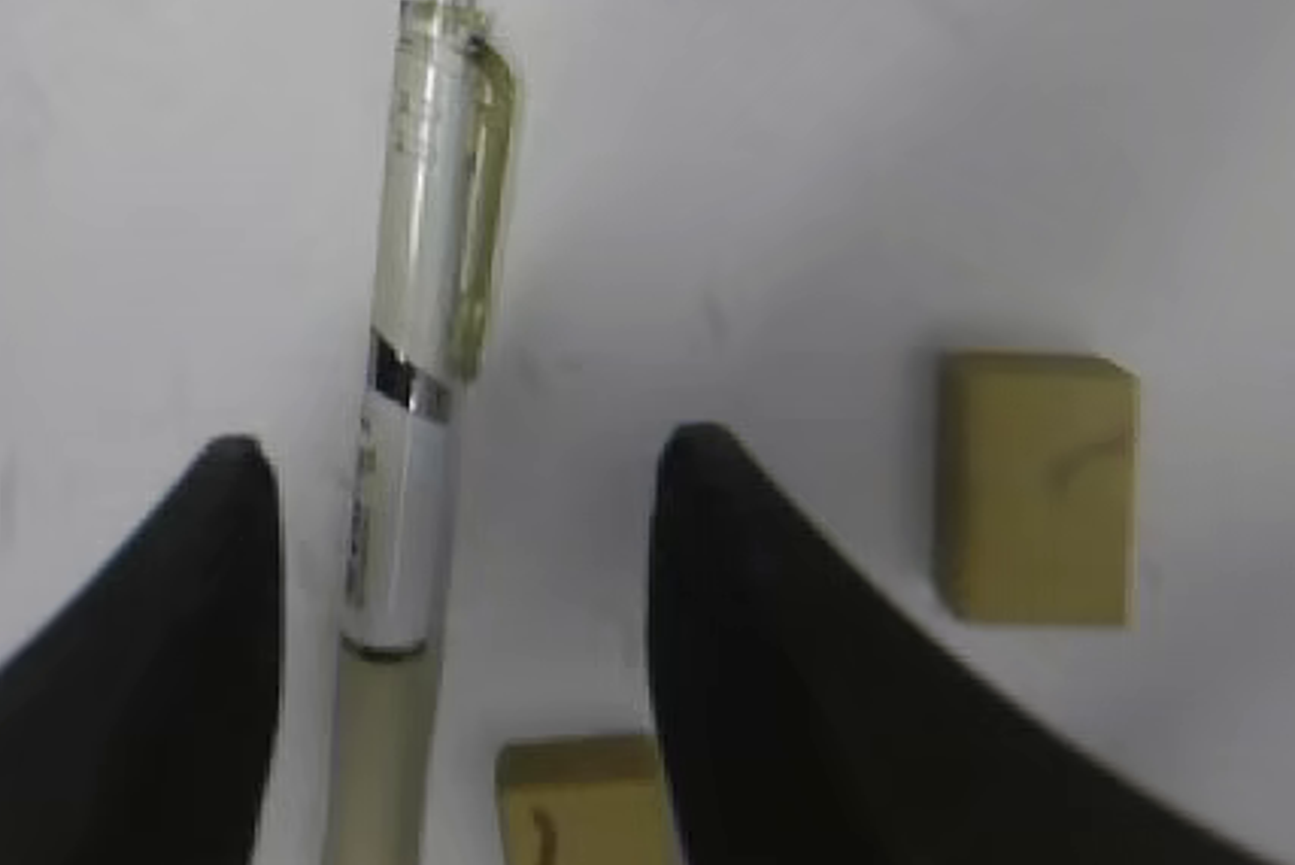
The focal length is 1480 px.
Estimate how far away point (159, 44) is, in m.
0.199
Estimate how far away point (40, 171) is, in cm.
20.1
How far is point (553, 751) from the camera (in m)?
0.204
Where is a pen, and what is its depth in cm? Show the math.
Pixel: (447, 128)
Endpoints: (360, 464), (457, 474)
Apparent size = √((457 − 360)² + (474 − 464)²) = 98 px
Actual size ≈ 1.3 cm
Distance = focal length × actual size ÷ apparent size = 1480 × 1.3 ÷ 98 = 19.6 cm
